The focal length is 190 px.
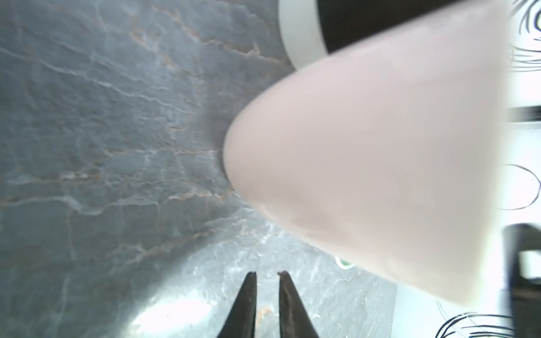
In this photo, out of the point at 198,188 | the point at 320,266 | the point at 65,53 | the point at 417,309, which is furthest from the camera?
the point at 417,309

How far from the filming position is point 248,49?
0.385 ft

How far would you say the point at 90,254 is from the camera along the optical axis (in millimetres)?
72

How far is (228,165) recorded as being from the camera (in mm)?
104

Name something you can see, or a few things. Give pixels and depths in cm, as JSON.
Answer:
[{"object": "black mug", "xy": [302, 28], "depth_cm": 12.1}]

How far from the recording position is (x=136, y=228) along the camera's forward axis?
0.08 m

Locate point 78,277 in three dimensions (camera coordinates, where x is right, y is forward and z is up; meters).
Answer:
(-0.071, 0.070, -0.036)

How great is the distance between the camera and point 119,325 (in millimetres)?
80

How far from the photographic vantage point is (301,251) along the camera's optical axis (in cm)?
17.8

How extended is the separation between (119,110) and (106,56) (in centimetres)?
1.8

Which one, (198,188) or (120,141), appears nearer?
(120,141)

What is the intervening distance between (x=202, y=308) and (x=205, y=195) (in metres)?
0.06

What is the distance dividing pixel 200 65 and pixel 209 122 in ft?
0.09

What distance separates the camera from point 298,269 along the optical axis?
0.580 feet

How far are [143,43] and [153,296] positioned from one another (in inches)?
4.15

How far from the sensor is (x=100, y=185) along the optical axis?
0.07 metres

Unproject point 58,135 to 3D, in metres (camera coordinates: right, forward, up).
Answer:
(-0.071, 0.064, 0.011)

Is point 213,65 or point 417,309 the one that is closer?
point 213,65
